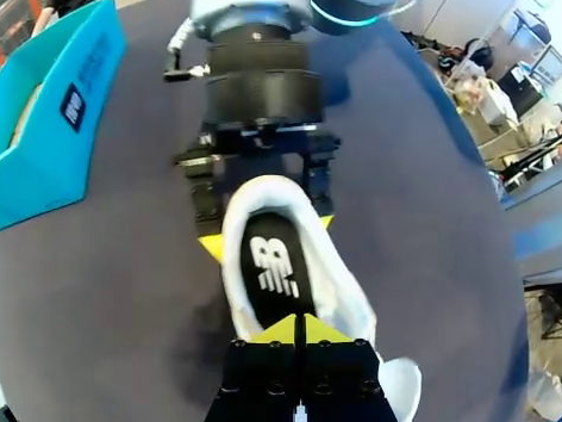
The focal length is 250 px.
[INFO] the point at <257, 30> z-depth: 14.0 centimetres.
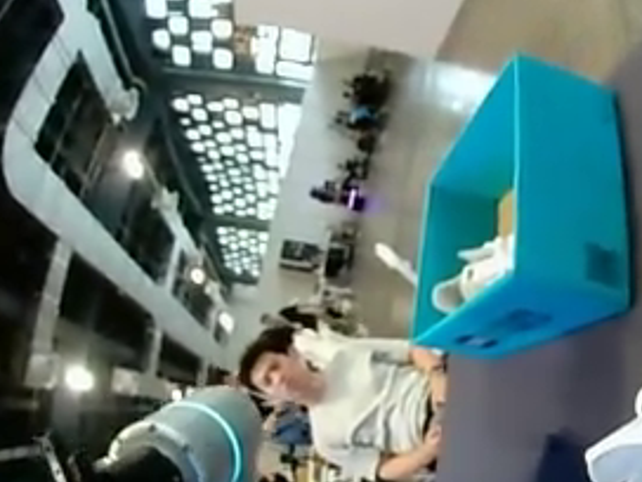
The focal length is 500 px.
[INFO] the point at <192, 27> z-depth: 668.4 centimetres.
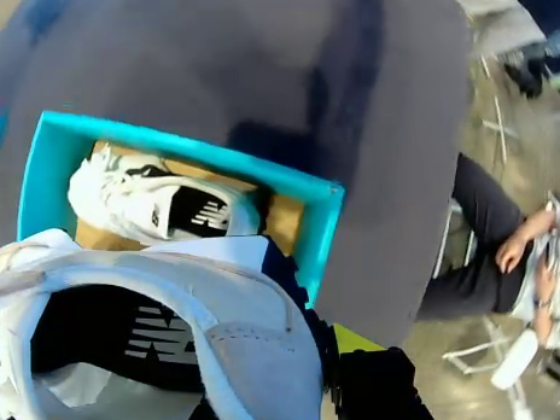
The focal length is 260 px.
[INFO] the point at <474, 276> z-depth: 62.6 centimetres.
